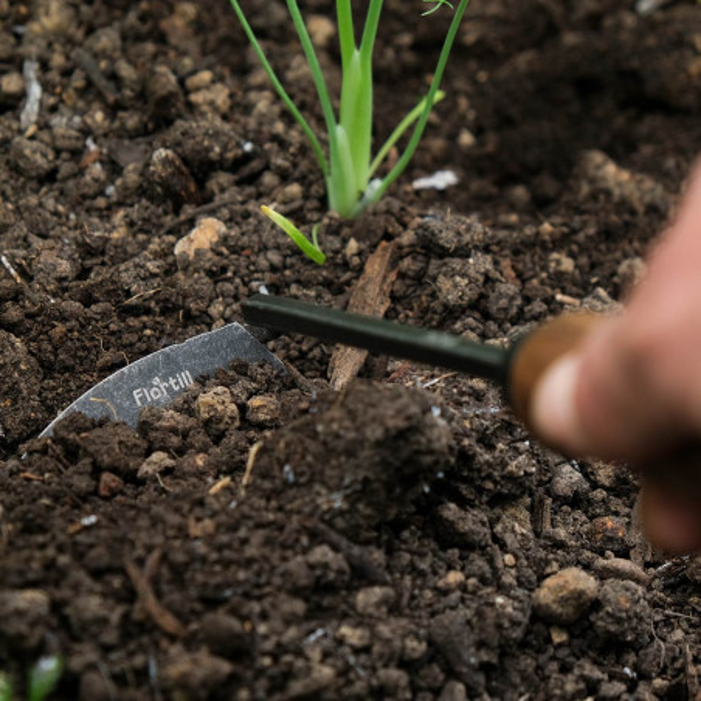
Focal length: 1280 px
A grasp on the small stick at 365,304 requires a jaw opening of about fifteen millimetres.
To fit around the black metal shaft, the fingers should spread ten millimetres.
The camera sees the black metal shaft at a depth of three hundred eighty-seven millimetres.
Measured across, the small pebble at 565,596 comes to sixteen millimetres.
At its longest, the small stick at 365,304 measures roughly sixty-one millimetres.
Given the curved metal blade and the wooden handle, the farther one from the lens is the curved metal blade.
